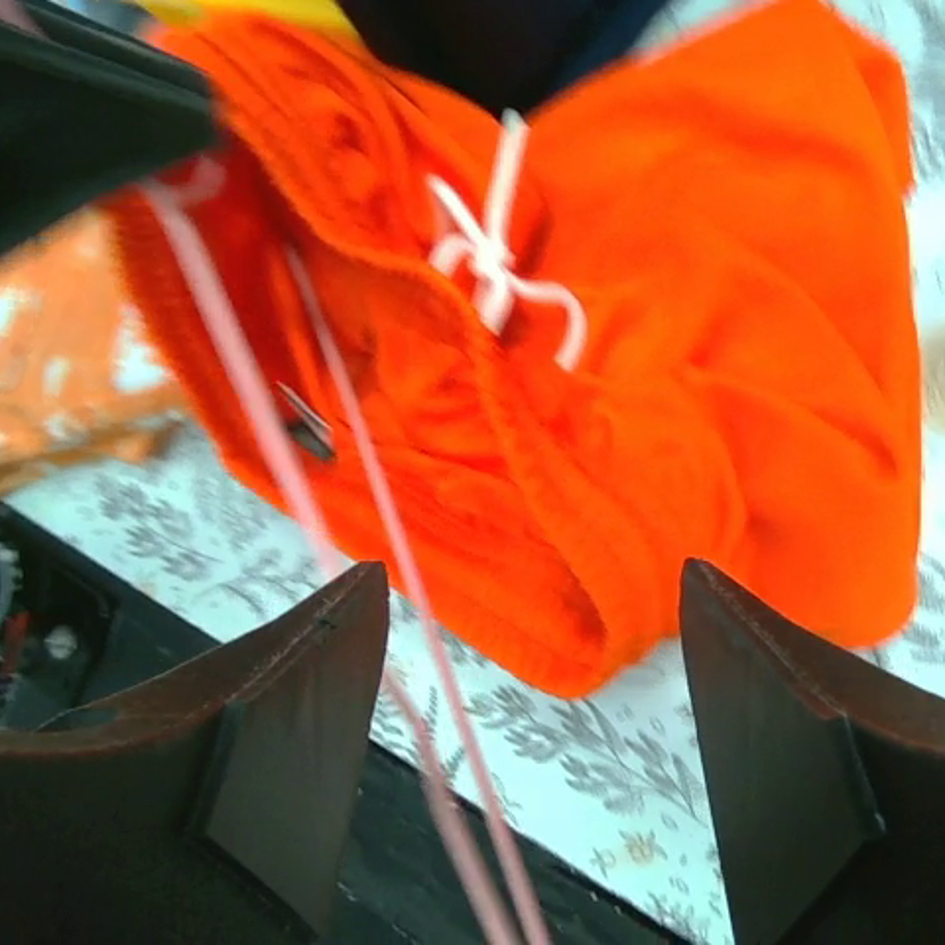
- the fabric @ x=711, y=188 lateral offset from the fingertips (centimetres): 7 right
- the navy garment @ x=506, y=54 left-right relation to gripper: left
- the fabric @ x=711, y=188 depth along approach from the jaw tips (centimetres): 20
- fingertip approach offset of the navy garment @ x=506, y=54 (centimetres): 26
